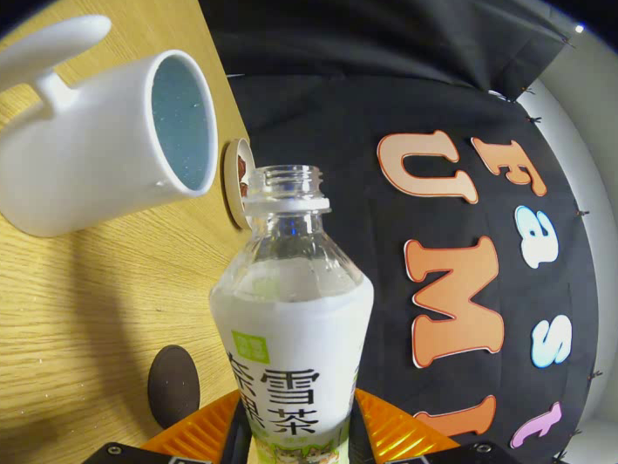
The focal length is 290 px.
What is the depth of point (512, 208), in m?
0.716
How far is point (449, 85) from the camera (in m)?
0.815
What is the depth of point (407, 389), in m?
0.612
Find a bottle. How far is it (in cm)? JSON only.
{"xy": [291, 297], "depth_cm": 8.0}
